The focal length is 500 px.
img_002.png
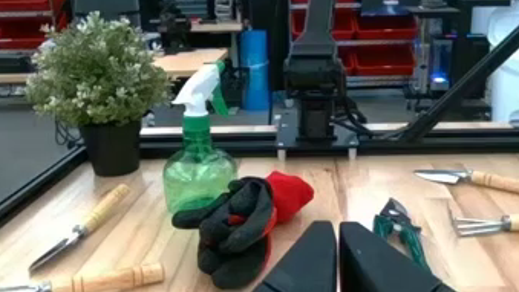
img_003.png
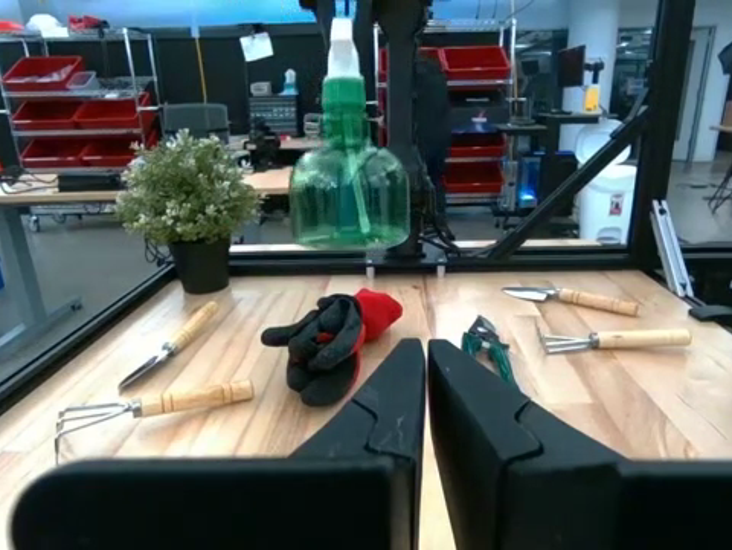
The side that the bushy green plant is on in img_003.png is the left.
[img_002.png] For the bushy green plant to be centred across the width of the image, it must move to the right.
